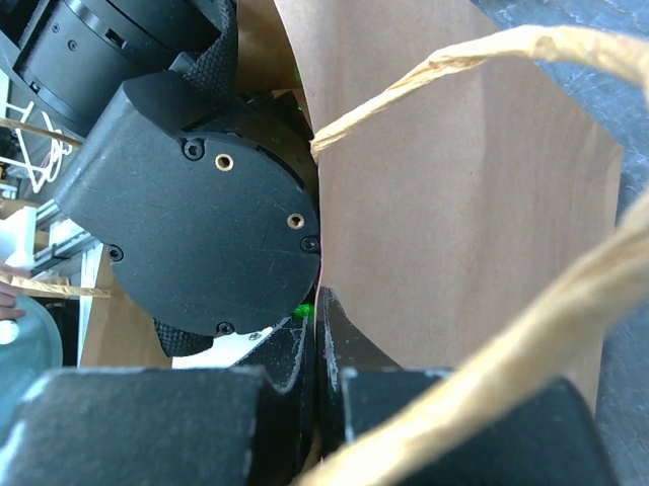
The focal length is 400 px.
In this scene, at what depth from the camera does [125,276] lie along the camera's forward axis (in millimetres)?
106

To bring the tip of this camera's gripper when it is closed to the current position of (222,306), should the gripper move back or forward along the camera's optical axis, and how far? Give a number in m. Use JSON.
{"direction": "back", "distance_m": 0.037}

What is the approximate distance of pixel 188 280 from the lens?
0.107m

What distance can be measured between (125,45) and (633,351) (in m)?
0.381

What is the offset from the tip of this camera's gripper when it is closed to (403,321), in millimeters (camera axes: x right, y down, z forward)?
(36, 12, 18)

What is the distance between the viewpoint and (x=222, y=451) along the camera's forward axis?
0.031 meters

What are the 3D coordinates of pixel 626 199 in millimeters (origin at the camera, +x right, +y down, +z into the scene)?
(247, -36, 319)

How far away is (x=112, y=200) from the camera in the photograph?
0.322 ft

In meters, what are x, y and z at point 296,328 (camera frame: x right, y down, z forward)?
(-0.007, 0.023, 0.106)

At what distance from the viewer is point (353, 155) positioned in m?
0.159

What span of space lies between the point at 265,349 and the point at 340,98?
101mm

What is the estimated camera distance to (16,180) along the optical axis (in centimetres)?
333.5

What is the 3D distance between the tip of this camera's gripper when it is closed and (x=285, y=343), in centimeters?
5.5

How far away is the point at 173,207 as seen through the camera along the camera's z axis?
0.099 meters

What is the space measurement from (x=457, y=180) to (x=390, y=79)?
0.209ft

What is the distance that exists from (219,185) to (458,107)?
5.91 inches

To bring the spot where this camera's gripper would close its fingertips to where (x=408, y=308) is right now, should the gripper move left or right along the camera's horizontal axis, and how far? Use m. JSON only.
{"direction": "right", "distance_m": 0.038}

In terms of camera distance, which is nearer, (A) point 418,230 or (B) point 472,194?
(A) point 418,230

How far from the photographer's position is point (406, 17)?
17.0 cm

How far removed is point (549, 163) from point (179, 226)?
0.253 meters

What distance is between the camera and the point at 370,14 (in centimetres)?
15.9

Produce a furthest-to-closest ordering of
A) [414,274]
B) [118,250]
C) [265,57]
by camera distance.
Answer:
[414,274] → [265,57] → [118,250]

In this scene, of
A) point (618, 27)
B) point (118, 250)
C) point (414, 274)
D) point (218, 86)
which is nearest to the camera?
point (118, 250)

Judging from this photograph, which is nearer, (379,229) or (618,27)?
(379,229)

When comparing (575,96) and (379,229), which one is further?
(575,96)

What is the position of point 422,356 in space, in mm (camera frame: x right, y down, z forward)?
(44, 50, 174)

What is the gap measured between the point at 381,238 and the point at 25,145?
4169mm
